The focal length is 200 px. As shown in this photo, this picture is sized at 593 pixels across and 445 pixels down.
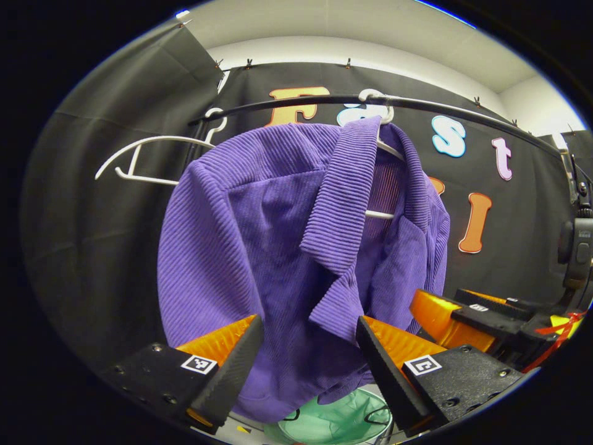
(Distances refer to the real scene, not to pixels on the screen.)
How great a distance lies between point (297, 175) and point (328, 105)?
0.72 m

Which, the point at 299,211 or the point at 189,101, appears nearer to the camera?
the point at 299,211

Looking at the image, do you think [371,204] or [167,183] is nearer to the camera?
[371,204]

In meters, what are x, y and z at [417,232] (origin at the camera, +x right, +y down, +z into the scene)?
(0.140, 0.012, 0.198)

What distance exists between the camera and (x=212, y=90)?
73.1cm

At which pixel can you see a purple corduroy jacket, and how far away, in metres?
(264, 247), 0.187 metres

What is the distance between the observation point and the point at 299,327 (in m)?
0.19

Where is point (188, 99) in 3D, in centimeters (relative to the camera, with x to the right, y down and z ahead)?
(-48.6, -60.2, 59.5)

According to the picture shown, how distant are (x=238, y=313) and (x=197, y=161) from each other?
0.15 meters

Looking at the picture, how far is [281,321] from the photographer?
0.19 m

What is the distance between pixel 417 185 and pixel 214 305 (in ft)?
0.82

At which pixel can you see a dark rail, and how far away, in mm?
(301, 102), 248 mm

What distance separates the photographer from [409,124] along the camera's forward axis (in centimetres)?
62.7

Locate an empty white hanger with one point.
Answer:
(147, 161)

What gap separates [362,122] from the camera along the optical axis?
184 millimetres

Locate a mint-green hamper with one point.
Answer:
(338, 420)

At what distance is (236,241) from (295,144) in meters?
0.11

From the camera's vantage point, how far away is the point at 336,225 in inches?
6.01

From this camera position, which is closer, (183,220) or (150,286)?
(183,220)

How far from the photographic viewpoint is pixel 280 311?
192mm

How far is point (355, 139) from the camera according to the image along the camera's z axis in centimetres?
16.9

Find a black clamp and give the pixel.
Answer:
(477, 102)
